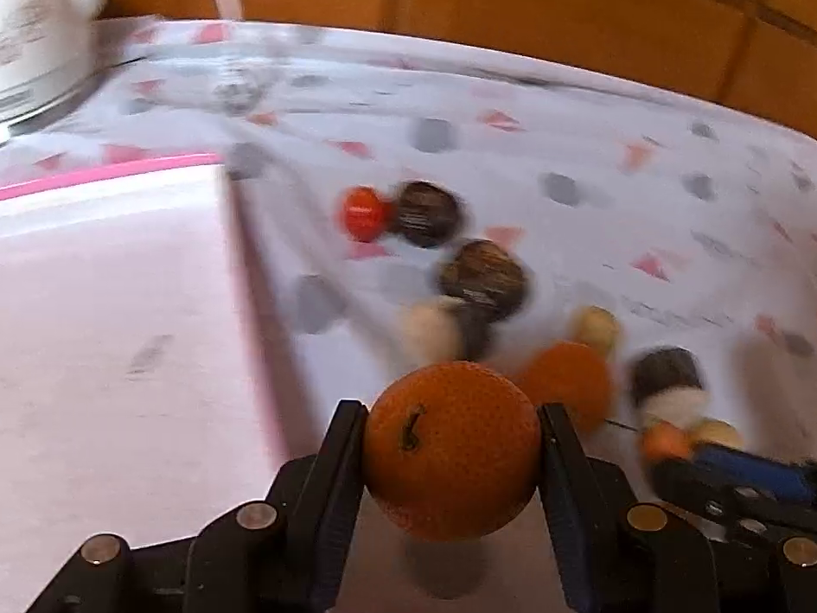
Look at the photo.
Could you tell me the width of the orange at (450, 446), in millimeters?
Around 36 millimeters, I'd say.
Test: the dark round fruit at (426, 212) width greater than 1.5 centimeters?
Yes
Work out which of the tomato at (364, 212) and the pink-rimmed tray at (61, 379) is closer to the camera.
The pink-rimmed tray is closer to the camera.
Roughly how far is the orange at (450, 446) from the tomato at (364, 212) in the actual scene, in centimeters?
Close to 19.2 centimeters.
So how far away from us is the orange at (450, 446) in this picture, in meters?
About 0.097 meters from the camera.
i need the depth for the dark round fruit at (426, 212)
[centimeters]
Around 28.5 centimeters.
